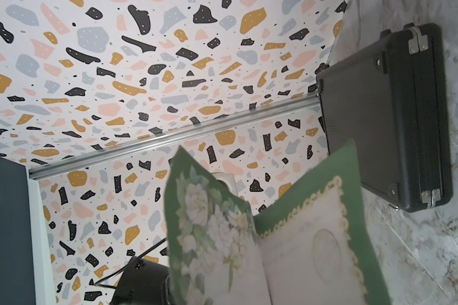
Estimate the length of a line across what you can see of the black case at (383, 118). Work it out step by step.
Actual size ~ 19.9 cm
Edges: (378, 40), (389, 202)
Size in the image = sqrt((389 - 378)**2 + (202 - 40)**2) = 162 px
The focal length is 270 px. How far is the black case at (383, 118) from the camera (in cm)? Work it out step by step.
Depth = focal length * actual size / size in the image = 270 * 19.9 / 162 = 33.2 cm
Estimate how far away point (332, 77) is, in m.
0.493
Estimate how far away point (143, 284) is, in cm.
26.1
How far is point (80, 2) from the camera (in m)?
0.405
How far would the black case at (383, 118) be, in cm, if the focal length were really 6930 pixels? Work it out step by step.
Depth = focal length * actual size / size in the image = 6930 * 19.9 / 162 = 851.3 cm
